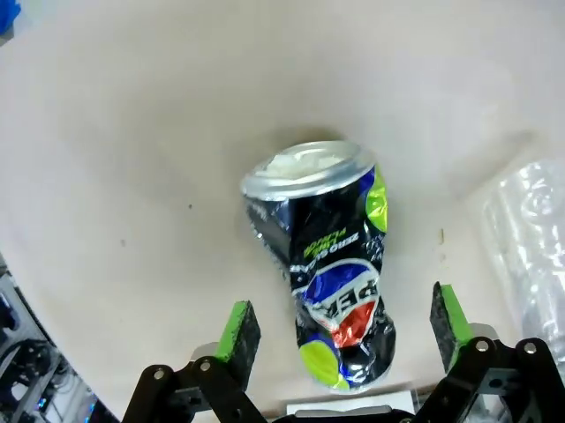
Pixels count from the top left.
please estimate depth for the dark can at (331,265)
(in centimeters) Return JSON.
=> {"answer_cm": 12.7}
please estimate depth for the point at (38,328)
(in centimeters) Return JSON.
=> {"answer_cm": 126.5}
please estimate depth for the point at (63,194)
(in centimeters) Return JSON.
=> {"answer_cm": 16.6}
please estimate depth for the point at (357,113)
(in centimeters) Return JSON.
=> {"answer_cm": 14.9}
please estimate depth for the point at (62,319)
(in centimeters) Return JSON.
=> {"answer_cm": 21.3}
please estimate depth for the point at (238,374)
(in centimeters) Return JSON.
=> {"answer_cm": 10.1}
